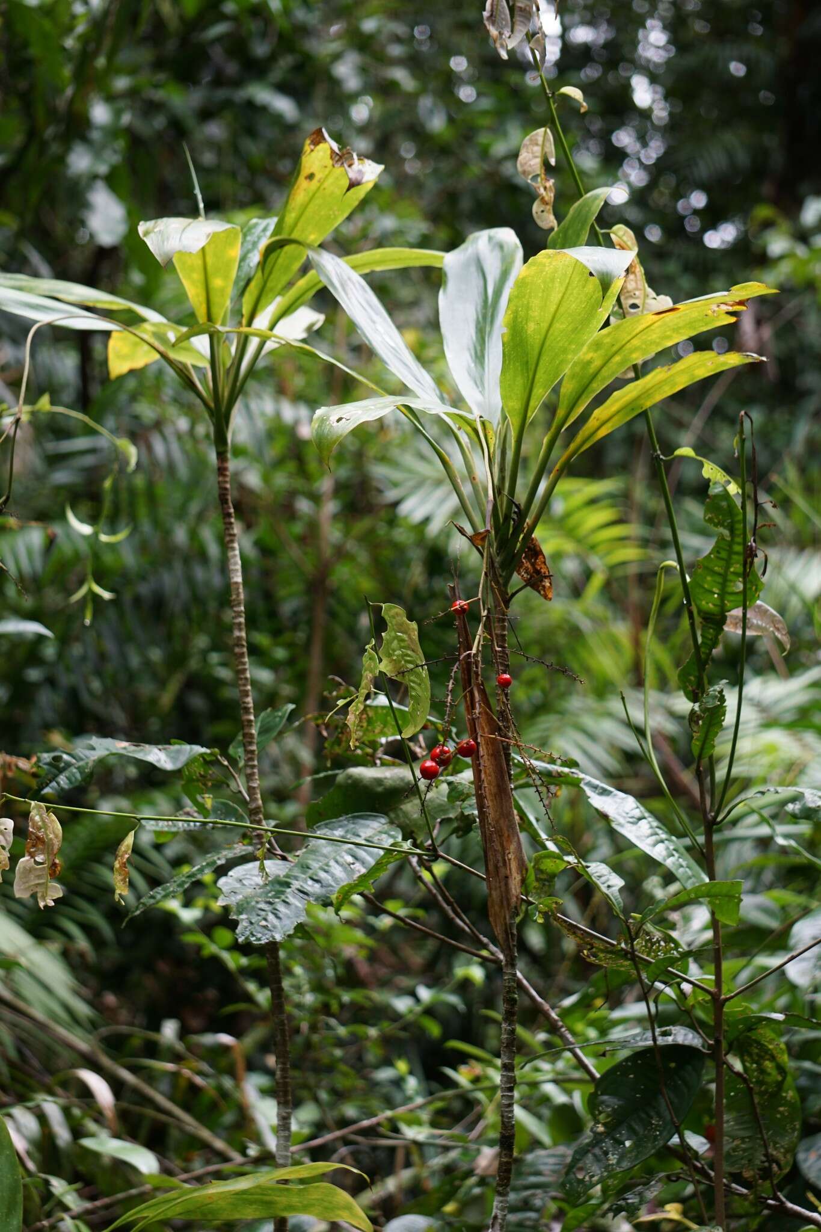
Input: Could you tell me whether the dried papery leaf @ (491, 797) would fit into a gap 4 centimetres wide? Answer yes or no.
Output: Yes.
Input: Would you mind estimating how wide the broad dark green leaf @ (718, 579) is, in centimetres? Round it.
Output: 6 centimetres.
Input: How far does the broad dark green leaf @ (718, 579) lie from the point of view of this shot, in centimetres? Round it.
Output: 119 centimetres.
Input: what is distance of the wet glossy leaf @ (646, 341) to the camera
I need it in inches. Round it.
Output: 44 inches.
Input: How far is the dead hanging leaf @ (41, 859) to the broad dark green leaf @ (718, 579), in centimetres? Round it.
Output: 61 centimetres.
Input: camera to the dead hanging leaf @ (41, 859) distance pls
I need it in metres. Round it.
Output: 1.10 metres.
